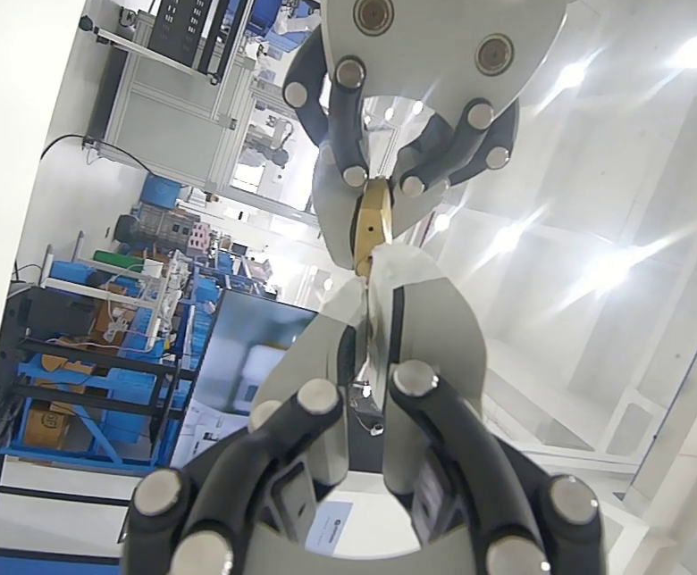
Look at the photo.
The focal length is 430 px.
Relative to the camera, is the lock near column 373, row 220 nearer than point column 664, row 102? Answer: Yes.
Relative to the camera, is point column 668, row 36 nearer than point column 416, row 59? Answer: No.
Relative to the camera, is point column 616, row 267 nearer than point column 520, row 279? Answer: Yes.
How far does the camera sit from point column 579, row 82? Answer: 13.0 ft.
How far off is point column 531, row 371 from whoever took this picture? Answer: 12.9 ft.
